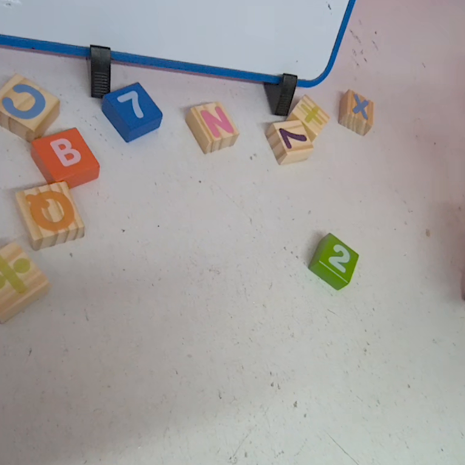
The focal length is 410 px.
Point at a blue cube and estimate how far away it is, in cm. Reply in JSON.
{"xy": [132, 112], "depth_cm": 27.9}
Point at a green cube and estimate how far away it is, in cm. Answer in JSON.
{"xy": [334, 260], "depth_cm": 30.7}
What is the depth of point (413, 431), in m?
0.302
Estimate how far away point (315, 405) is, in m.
0.277
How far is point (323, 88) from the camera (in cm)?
39.4
